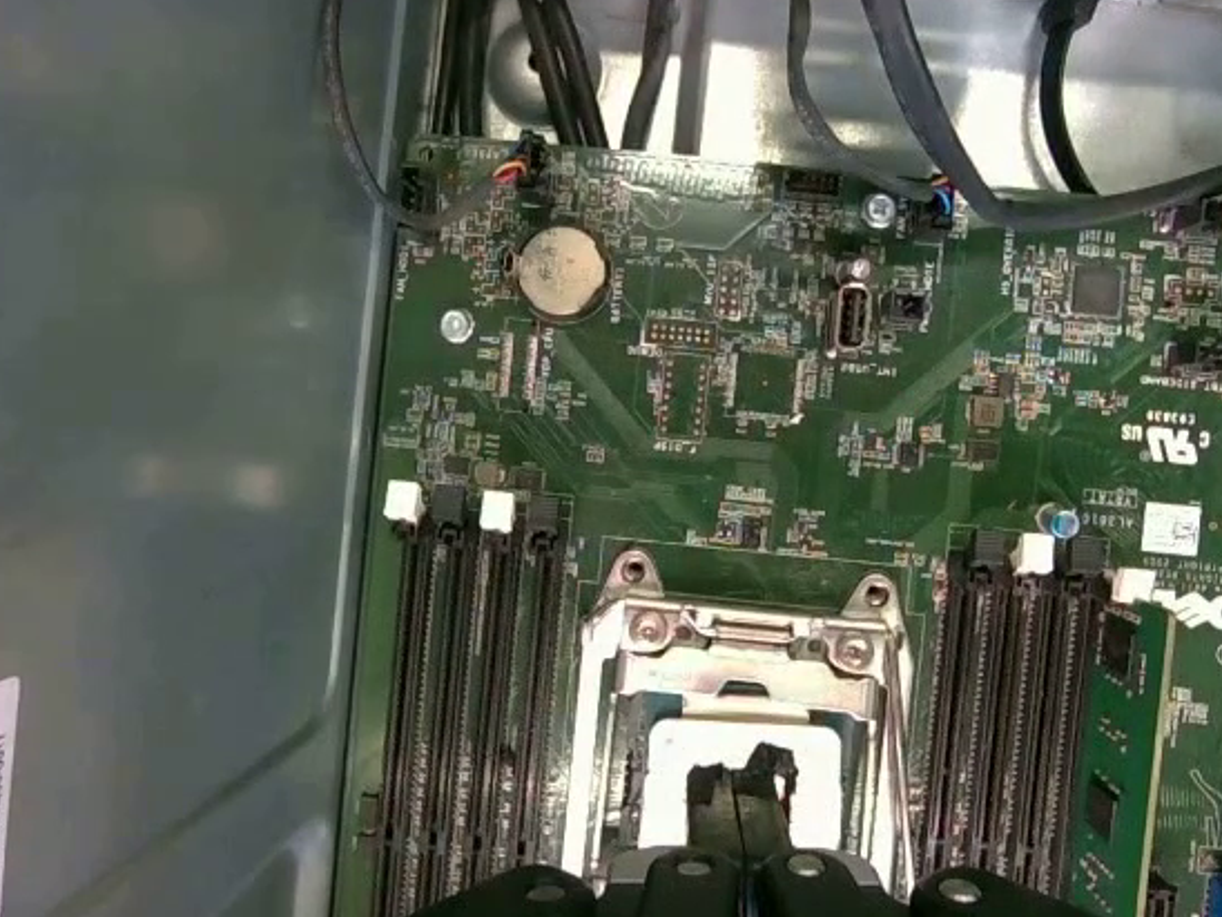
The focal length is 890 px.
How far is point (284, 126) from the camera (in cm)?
15.7
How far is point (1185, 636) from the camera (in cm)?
20.5
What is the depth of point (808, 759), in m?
0.197
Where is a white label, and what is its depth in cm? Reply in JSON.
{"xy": [1169, 525], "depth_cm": 20.5}
